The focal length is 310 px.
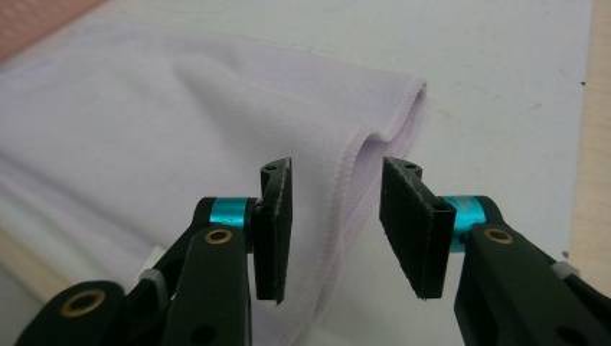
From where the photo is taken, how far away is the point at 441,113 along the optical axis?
204 mm

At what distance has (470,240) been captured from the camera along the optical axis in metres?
0.068

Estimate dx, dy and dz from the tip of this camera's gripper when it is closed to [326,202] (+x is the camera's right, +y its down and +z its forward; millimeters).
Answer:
(1, 7, 35)

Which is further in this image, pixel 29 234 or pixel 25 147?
pixel 25 147

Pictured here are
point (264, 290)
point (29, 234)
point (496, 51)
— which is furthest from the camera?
point (496, 51)

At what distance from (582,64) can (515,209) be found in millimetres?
133

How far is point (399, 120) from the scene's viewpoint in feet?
0.625

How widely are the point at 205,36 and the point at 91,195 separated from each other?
169mm

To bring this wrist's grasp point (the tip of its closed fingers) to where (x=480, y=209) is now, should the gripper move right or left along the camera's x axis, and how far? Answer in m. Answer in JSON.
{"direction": "right", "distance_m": 0.034}

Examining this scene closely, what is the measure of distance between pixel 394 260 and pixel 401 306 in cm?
2.1

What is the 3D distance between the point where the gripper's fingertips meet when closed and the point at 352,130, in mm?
52

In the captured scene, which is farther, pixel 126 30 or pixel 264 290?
pixel 126 30

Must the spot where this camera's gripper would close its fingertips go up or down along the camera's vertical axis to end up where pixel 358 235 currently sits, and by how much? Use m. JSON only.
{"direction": "down", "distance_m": 0.026}

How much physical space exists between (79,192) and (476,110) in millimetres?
270

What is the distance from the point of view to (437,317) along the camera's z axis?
134 mm

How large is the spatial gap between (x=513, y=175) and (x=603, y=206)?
0.040 metres

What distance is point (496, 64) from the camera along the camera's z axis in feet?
0.734

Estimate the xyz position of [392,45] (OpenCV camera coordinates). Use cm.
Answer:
(7.2, -10.5, 25.8)

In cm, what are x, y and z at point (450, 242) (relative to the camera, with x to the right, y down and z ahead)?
(3.4, 1.6, 7.2)

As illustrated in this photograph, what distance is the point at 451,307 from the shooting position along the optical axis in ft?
0.445

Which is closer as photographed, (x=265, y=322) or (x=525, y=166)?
(x=265, y=322)

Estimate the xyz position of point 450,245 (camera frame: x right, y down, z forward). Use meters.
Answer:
(0.034, 0.017, 0.073)

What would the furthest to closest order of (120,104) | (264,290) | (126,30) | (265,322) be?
(126,30)
(120,104)
(265,322)
(264,290)

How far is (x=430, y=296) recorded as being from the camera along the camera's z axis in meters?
0.076

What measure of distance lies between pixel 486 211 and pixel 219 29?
328mm

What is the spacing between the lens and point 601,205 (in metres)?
0.153

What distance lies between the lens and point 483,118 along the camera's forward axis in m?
0.196
